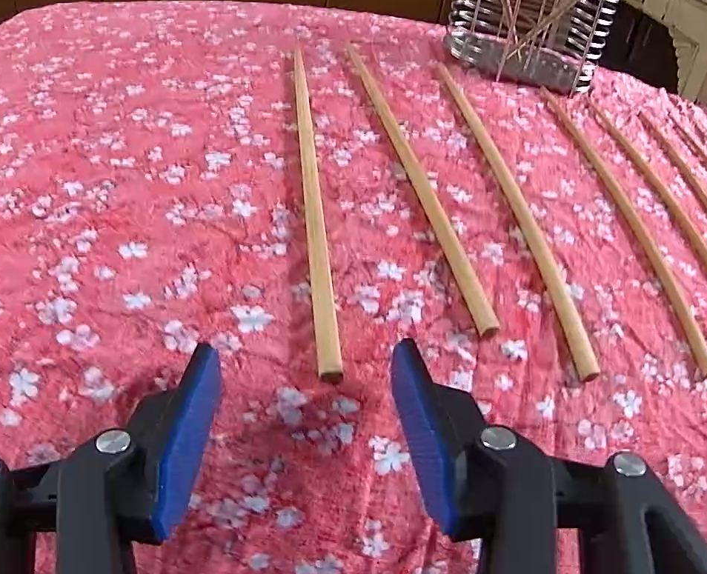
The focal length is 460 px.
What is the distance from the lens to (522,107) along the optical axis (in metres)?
0.30

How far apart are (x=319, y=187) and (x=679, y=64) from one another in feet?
3.30

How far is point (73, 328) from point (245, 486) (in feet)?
0.24

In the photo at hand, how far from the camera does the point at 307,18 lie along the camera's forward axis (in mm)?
364

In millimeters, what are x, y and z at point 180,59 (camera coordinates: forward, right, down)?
(272, -118, -156)

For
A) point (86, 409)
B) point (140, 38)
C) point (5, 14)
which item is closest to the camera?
point (86, 409)

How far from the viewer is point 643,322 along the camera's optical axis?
6.71 inches

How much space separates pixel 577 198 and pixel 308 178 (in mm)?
148

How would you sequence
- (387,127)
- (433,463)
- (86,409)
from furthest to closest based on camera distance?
(387,127) → (86,409) → (433,463)

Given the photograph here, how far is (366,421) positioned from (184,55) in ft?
0.91

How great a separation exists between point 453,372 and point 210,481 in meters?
0.08

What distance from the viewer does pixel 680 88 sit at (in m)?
0.73

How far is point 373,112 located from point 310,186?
0.301ft

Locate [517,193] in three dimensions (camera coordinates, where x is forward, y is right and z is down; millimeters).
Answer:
(208, 80, -43)

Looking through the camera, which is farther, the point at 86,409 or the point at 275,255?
the point at 275,255

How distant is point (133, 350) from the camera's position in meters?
0.13

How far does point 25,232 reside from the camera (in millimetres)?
147

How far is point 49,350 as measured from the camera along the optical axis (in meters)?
0.12

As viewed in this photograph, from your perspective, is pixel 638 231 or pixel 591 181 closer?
pixel 638 231

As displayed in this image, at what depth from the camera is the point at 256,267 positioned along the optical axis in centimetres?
15.7

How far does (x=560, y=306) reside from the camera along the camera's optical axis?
16.4 centimetres

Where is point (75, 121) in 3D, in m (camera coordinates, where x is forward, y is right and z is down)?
(0.203, -0.150, -0.087)

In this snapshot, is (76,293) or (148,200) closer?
(76,293)
